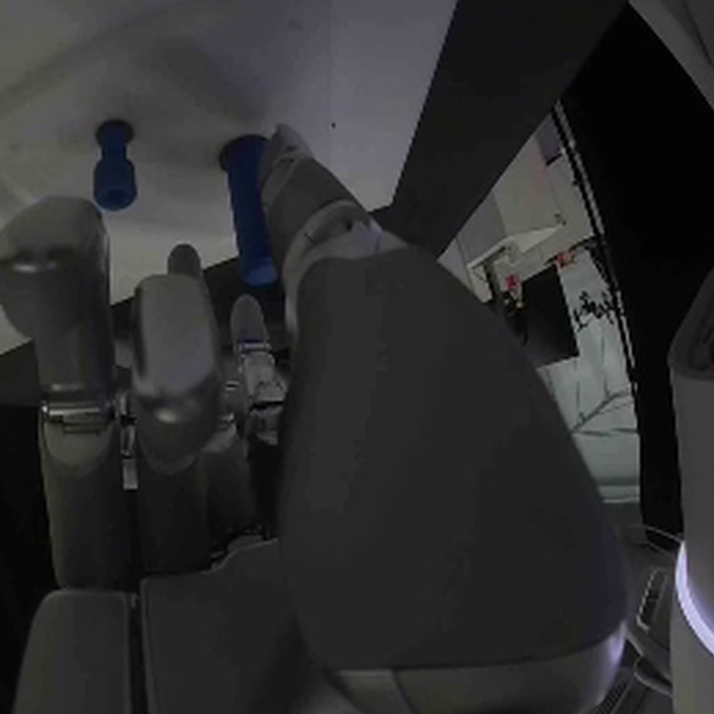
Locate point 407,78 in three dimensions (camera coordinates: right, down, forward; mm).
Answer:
(22, -90, 131)

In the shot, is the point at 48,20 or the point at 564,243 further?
the point at 564,243

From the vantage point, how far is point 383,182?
0.688ft

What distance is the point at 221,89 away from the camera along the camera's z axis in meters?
0.096

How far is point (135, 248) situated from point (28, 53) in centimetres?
11.4

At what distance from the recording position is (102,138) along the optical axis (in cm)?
8.7

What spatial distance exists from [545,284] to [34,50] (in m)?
1.790

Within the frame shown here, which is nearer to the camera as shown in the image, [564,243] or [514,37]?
[514,37]

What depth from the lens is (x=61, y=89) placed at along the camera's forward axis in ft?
0.224

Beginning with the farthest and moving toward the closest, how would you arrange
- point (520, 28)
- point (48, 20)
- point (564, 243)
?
1. point (564, 243)
2. point (520, 28)
3. point (48, 20)

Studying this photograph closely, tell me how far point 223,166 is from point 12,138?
0.257 ft

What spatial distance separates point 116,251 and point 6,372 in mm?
227

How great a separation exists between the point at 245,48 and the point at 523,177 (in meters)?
1.790

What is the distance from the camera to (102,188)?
0.086m

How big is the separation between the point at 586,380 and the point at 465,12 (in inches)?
154.55

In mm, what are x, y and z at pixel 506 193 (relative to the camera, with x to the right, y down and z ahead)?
(680, -573, 1514)

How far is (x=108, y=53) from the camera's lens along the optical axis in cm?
6.8

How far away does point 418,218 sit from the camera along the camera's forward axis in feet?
0.969

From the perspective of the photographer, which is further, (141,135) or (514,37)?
(514,37)

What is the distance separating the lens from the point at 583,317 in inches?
126.99

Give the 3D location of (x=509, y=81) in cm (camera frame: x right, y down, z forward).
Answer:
(7.8, -10.8, 15.4)

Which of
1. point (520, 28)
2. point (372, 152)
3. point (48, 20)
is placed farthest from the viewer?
point (372, 152)

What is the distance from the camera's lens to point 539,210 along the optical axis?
5.136 feet
